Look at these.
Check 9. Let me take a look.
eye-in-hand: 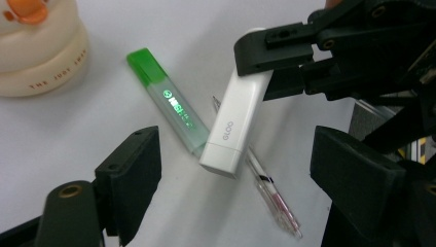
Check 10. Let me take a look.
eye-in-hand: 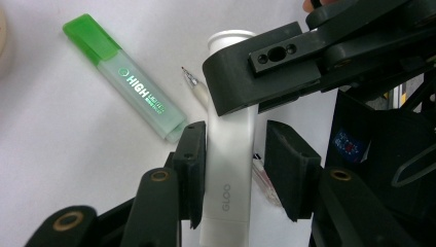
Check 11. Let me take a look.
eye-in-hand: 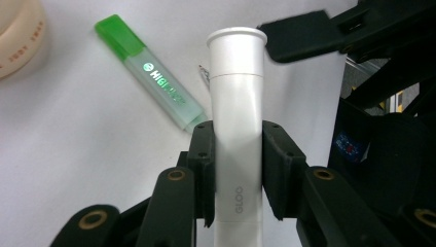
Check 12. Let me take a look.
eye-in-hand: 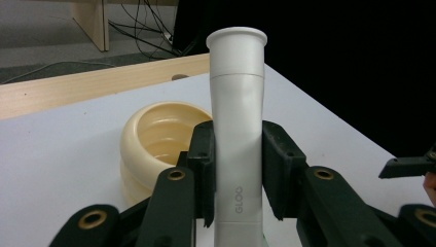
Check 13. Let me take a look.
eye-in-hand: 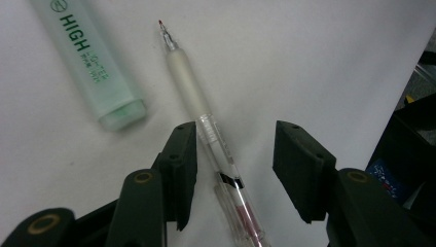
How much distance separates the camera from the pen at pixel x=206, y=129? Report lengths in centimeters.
about 11.9 cm
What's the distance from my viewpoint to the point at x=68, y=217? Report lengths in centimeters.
about 5.2 cm
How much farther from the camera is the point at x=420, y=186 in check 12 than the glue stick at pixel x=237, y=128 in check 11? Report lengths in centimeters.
33.3 cm
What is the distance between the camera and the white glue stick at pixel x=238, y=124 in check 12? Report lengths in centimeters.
about 7.9 cm
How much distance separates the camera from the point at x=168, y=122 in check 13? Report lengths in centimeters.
about 12.5 cm
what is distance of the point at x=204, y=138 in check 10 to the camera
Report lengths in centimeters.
about 9.5 cm
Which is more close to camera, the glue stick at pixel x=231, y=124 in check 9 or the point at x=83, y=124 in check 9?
the glue stick at pixel x=231, y=124 in check 9
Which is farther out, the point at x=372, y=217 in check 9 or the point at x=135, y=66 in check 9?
the point at x=135, y=66 in check 9
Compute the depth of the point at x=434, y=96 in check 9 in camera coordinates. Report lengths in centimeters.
about 13.6 cm
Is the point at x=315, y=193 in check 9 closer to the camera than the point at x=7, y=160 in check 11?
no
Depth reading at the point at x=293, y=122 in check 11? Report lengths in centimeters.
about 22.6 cm
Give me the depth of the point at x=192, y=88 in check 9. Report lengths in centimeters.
about 23.4 cm
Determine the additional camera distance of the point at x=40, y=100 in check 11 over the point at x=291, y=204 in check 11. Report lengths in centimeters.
about 10.0 cm
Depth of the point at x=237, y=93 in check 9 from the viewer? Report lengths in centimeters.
about 12.4 cm
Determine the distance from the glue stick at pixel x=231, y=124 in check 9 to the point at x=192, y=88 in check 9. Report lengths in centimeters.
about 12.8 cm
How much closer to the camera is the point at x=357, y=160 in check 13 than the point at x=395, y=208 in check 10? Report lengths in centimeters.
9.5 cm
